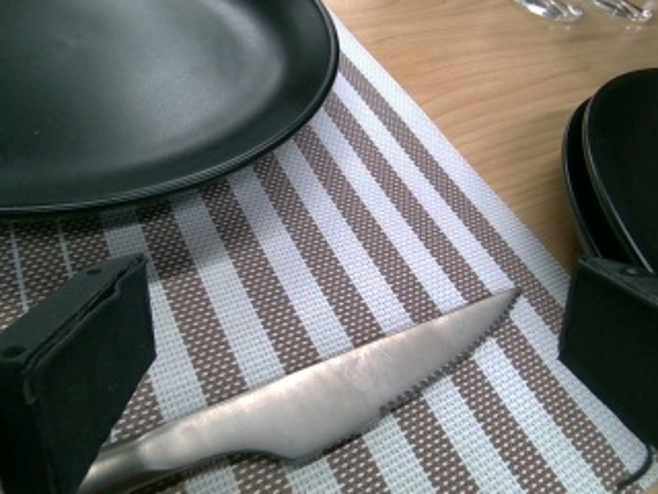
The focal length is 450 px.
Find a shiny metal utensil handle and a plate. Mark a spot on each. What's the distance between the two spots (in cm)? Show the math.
Shiny metal utensil handle: at (299, 414), depth ≈ 12.0 cm
Plate: at (70, 106), depth ≈ 16.3 cm
Difference in the image plane ≈ 13.0 cm
Depth difference = 16.3 - 12.0 = 4.3 cm
Total distance = sqrt(difference in the image plane^2 + depth difference^2) = sqrt(13.0^2 + 4.3^2) = 13.7 cm
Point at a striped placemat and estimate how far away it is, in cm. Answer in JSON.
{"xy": [356, 233], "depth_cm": 16.2}
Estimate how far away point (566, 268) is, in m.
0.172
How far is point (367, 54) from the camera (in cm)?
23.9
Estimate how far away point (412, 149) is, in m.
0.198
